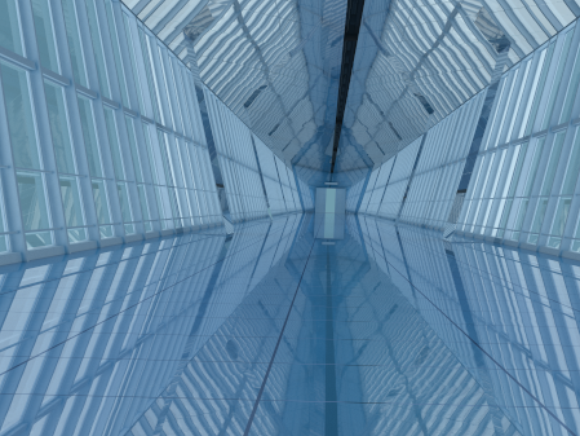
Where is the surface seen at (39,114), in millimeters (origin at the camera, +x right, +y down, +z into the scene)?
(-3181, -1300, 14633)

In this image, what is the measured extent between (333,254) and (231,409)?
12.7 meters

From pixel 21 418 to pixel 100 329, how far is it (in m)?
2.54

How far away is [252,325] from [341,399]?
247cm

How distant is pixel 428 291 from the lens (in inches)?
387

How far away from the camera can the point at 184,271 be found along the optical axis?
1177 cm

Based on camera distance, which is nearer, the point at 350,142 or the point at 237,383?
the point at 237,383

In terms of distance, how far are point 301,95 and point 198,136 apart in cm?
953

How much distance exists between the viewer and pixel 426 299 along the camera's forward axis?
9.01m

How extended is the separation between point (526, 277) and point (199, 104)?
14185 mm

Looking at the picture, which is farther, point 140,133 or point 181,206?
point 181,206

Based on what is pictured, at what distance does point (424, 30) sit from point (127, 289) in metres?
12.6

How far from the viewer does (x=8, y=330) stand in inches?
247

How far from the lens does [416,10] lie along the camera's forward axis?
18.1 metres

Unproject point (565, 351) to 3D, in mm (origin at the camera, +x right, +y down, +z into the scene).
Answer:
(1379, 635, 5946)

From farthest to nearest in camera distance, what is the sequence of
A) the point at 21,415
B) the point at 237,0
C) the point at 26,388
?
the point at 237,0, the point at 26,388, the point at 21,415

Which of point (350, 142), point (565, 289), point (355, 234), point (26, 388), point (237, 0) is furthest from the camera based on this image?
point (350, 142)

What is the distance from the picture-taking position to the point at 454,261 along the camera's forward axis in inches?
607

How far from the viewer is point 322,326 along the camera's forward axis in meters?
6.84

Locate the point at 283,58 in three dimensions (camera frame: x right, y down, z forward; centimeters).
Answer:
(-20, -351, 2592)

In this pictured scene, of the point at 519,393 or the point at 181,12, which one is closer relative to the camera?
the point at 519,393

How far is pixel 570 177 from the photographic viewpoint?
32360 millimetres

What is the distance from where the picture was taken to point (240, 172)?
44.2 meters
